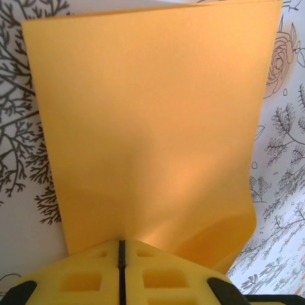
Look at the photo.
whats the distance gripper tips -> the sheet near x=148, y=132 roughly 5 cm
